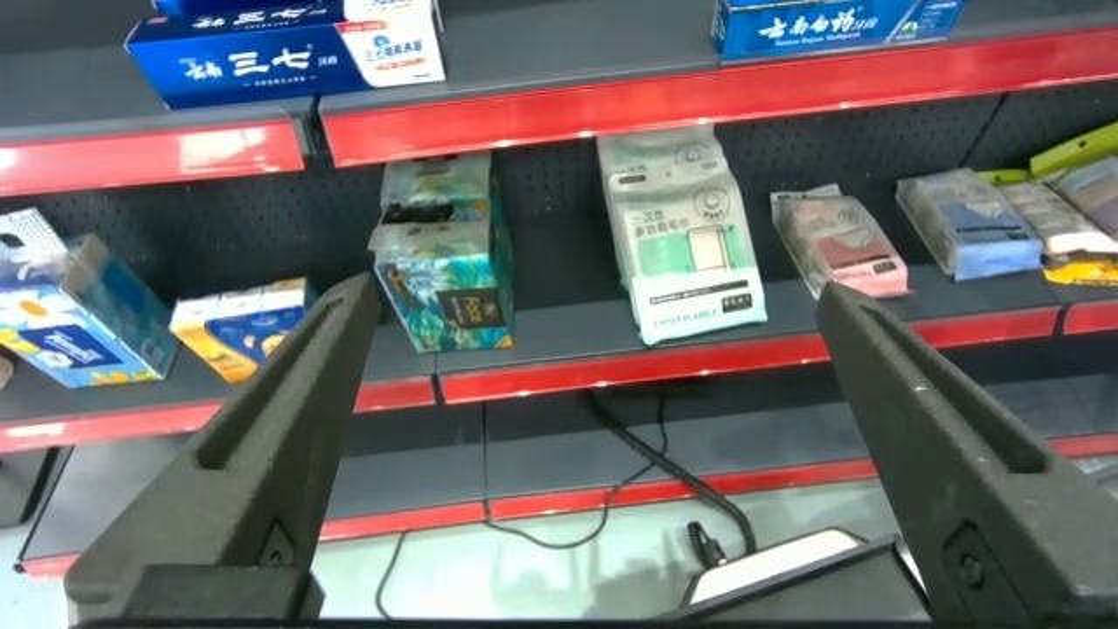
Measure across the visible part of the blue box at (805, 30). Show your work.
Real span ~ 18.2 cm
Opposite edges: (713, 30), (949, 30)
Span in pixels = 949 - 713 = 236 px
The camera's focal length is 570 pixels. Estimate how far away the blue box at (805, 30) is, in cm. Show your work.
Depth = focal length * real span / span in pixels = 570 * 18.2 / 236 = 44.0 cm
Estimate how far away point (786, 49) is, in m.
0.44
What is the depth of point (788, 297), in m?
0.81
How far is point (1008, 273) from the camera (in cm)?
81.7
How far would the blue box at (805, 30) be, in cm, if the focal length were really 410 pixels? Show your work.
Depth = focal length * real span / span in pixels = 410 * 18.2 / 236 = 31.6 cm
